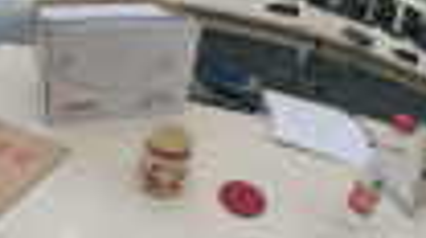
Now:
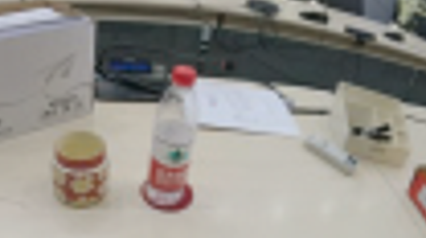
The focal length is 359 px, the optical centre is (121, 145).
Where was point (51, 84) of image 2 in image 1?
[150, 77]
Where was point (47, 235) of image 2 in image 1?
[122, 217]
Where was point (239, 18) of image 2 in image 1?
[335, 45]
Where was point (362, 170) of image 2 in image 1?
[424, 214]
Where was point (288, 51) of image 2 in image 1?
[378, 87]
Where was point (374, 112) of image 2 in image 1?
out of view
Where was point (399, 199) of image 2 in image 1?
out of view
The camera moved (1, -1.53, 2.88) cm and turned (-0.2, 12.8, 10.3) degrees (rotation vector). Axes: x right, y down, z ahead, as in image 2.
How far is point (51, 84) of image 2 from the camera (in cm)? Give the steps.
In image 1: (150, 77)
Lens distortion: small
Corrected for the turn = (150, 77) rotated by (0.2, -12.8, -10.3) degrees = (57, 78)
Parallax in x = 57 - 51 = 6 px, too small to triangulate
Depth ≈ 68.9 cm
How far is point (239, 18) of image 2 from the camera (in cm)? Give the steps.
In image 1: (335, 45)
Lens distortion: too large to triangulate
Depth ≈ 190.3 cm
